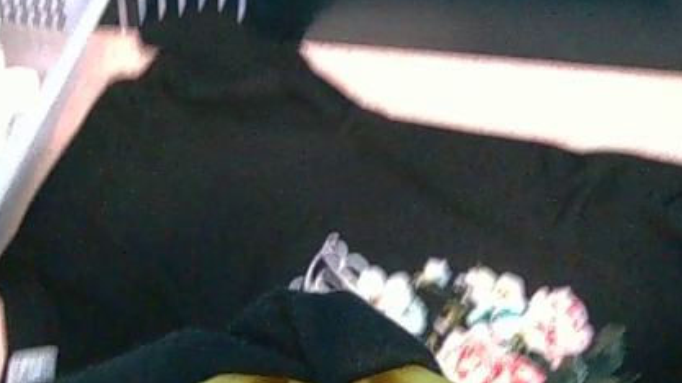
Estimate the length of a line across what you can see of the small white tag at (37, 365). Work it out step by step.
Physical size ≈ 3.0 cm
Edge pixels: (7, 372), (56, 361)
Size in the image = sqrt((56 - 7)^2 + (372 - 361)^2) = 50 px
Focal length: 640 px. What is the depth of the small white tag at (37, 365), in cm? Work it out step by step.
Depth = focal length * physical size / size in the image = 640 * 3.0 / 50 = 38.4 cm
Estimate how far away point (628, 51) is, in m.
0.656
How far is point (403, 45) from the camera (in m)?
0.638
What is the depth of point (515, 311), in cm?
47.7
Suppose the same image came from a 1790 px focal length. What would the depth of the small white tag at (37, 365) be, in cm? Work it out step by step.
Depth = focal length * physical size / size in the image = 1790 * 3.0 / 50 = 107.4 cm
